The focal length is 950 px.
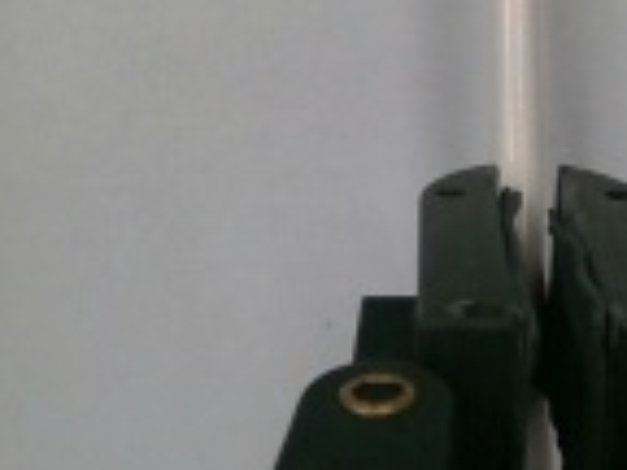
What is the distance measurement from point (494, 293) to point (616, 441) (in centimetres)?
1.5

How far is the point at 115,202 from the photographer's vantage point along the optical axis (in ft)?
0.469

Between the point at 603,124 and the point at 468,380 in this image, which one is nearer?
the point at 468,380

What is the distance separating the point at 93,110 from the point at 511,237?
0.083 metres

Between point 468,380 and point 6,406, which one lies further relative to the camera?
point 6,406

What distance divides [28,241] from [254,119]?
1.45 inches

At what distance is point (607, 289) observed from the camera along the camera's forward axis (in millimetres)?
76

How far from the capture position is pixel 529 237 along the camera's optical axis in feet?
0.333

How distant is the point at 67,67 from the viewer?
0.155 metres

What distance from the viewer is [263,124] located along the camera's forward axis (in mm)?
144

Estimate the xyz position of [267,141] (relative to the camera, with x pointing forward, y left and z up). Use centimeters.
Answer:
(14.2, 0.6, 1.4)

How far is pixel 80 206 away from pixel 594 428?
91 mm

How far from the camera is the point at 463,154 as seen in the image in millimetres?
135

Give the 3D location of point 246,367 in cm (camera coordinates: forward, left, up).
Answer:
(12.9, 0.8, -1.7)

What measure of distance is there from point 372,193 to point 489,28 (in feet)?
0.108

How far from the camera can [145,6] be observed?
0.157 m

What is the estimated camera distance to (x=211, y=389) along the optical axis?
12.8 cm

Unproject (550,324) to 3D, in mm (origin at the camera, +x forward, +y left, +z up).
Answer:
(90, -23, -9)

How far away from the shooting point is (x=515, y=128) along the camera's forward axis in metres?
0.126
